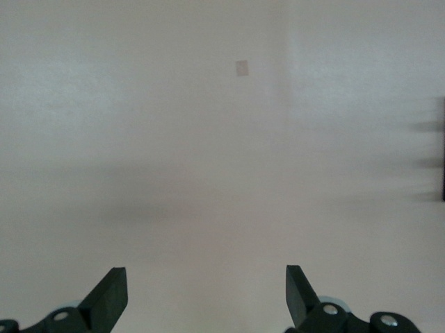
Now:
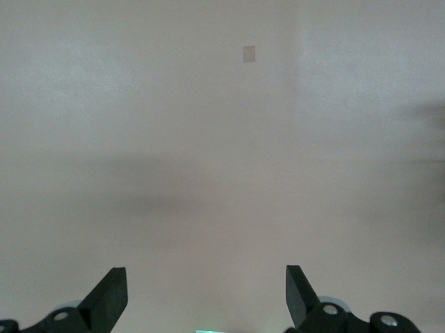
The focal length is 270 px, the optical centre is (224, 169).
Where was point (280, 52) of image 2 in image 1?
[272, 65]
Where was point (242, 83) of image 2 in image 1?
[236, 96]
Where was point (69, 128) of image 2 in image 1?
[63, 147]
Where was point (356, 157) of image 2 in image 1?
[349, 164]
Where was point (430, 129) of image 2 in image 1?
[417, 134]
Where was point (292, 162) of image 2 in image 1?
[288, 172]
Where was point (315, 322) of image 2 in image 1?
on the gripper
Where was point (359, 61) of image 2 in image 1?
[347, 72]
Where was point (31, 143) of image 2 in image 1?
[24, 163]
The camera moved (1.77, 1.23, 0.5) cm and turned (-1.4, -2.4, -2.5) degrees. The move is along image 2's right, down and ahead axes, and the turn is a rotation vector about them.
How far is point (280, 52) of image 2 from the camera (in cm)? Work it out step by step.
Same point in image 1: (272, 65)
Lens distortion: small
With the camera's turn undone = (272, 65) rotated by (1.4, 2.4, 2.5) degrees = (289, 59)
Parallax in x = 289 - 280 = 9 px, too small to triangulate
Depth by eye ≈ 51.6 cm
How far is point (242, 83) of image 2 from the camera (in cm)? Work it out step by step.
Same point in image 1: (236, 96)
Lens distortion: small
With the camera's turn undone = (236, 96) rotated by (1.4, 2.4, 2.5) degrees = (251, 89)
Parallax in x = 251 - 242 = 9 px, too small to triangulate
Depth by eye ≈ 53.1 cm
